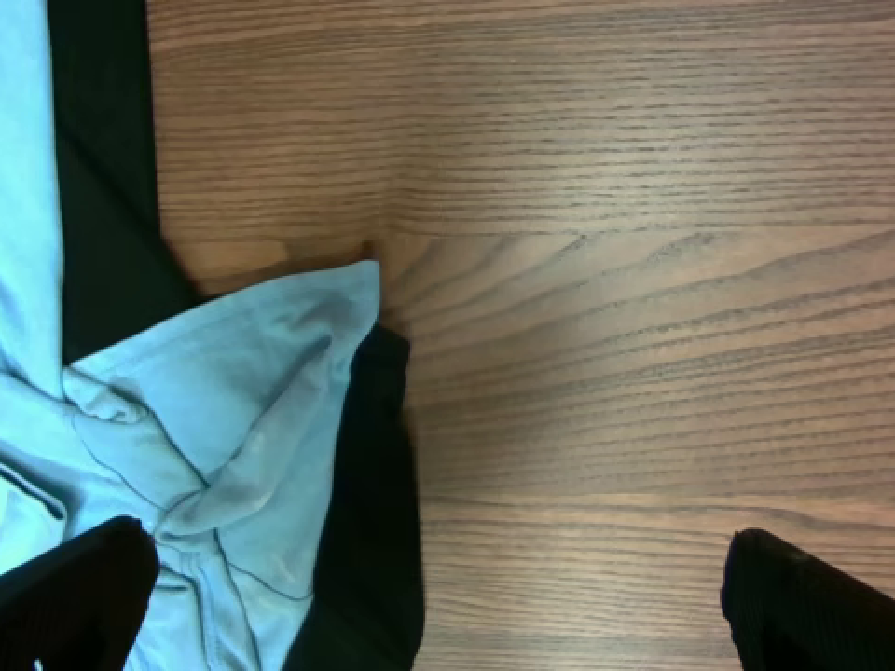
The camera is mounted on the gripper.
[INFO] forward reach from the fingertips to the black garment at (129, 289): 178 mm
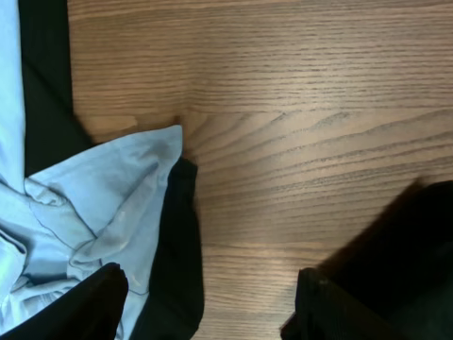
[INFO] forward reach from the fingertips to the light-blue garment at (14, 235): 161 mm
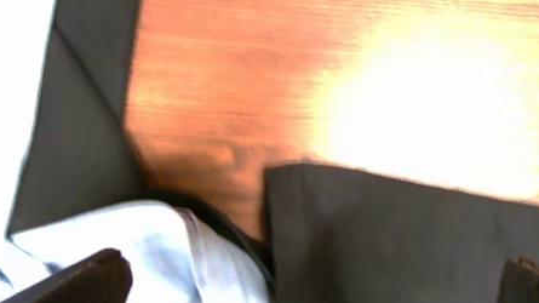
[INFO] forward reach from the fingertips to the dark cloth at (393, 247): 87 mm
